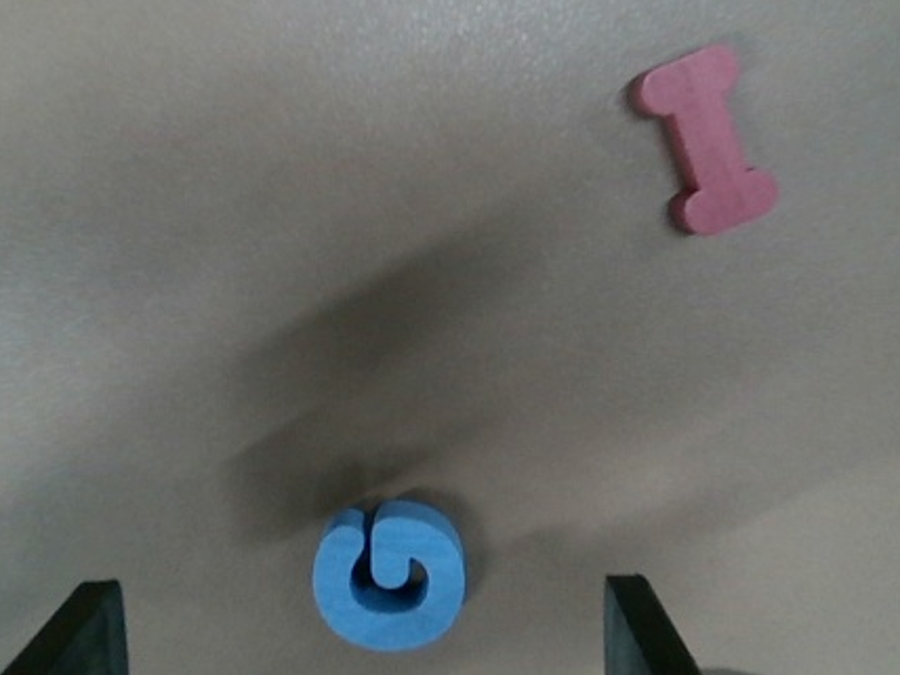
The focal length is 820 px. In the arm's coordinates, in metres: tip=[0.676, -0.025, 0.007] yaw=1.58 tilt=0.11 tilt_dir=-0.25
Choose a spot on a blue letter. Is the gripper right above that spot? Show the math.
Blue letter: at (390, 575)
Going straight down, the gripper lands at: (370, 573)
Offset right in the image ≈ 0.005 m
Offset up in the image ≈ -0.001 m
Image right, in the arm's axes = (cos(yaw), sin(yaw)) = (cos(1.58), sin(1.58)) = (-0.009, 1.000)
Image up, in the arm's axes = (-sin(yaw), cos(yaw)) = (-1.000, -0.009)
Move = offset right × image right + offset up × image up = 0.005 × (-0.009, 1.000) + (-0.001) × (-1.000, -0.009) = (0.001, 0.005) m
New position = tip + move = (0.676, -0.025) + (0.001, 0.005) = (0.677, -0.020) m
Distance to move = √(0.001² + 0.005²) = 0.005 m
Lined up (within 0.02 m)? 0.005 < 0.02, so yes
